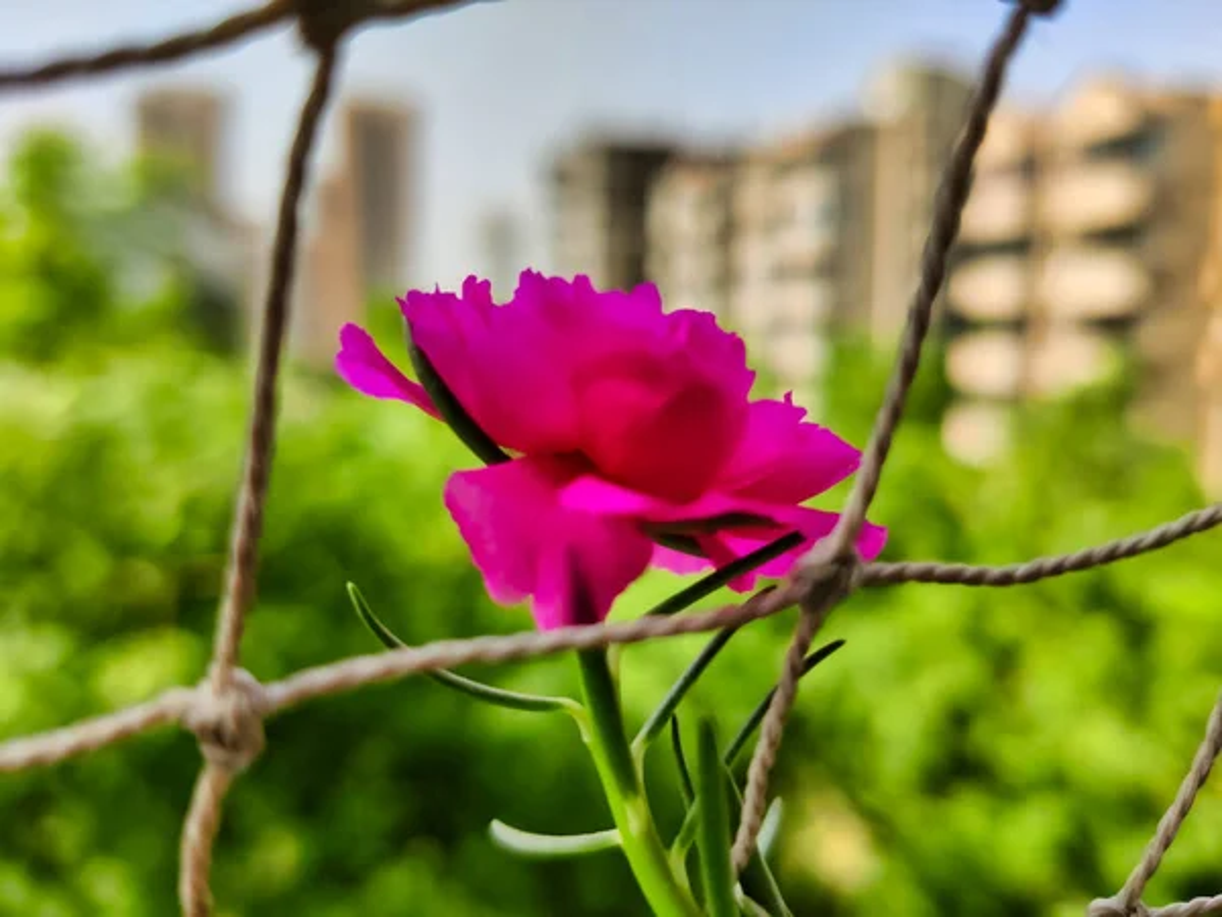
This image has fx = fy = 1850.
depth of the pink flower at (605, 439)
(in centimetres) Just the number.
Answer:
14
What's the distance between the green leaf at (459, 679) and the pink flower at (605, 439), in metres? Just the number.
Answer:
0.02
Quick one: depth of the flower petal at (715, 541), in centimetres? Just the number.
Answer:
15
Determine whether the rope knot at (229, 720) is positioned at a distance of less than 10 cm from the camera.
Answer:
No.
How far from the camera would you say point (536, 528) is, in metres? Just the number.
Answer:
0.14
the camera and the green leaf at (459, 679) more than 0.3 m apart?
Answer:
No.
